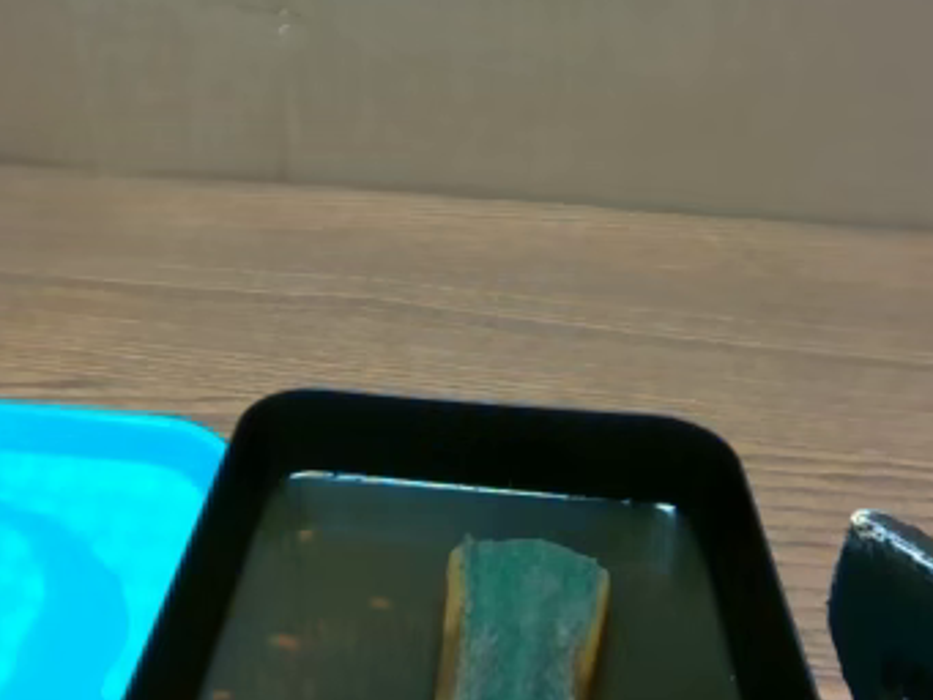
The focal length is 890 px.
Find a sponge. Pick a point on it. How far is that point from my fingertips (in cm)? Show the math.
Where the fingertips would meet: pixel (400, 557), depth ≈ 9.5 cm
Sponge: pixel (523, 619), depth ≈ 26.5 cm
Forward = object depth − fingertip depth = 26.5 − 9.5 = 17.0 cm
Right of the fingertips ≈ 3.7 cm
Down from the fingertips ≈ 8.1 cm
Distance = √(forward² + right² + down²) = √(17.0² + 3.7² + 8.1²) = 19.2 cm
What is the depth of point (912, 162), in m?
0.58
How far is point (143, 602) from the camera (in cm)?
30.6
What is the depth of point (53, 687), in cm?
27.6
